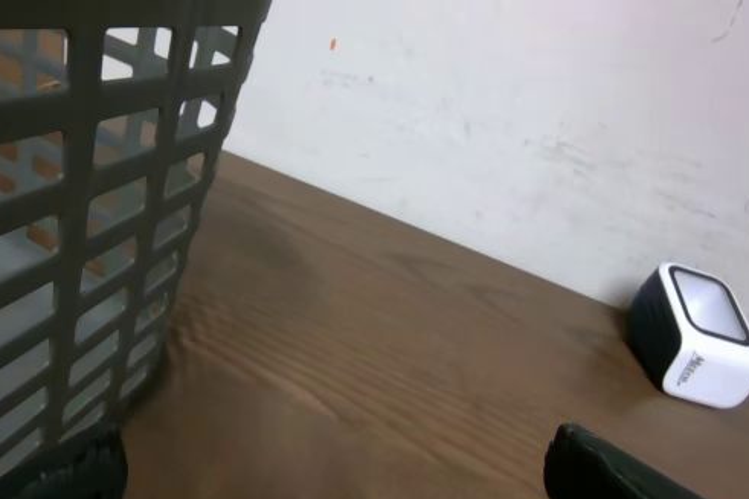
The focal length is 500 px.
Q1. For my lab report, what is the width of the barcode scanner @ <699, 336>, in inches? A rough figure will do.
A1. 4 inches

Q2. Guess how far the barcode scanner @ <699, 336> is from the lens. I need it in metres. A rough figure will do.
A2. 0.44 metres

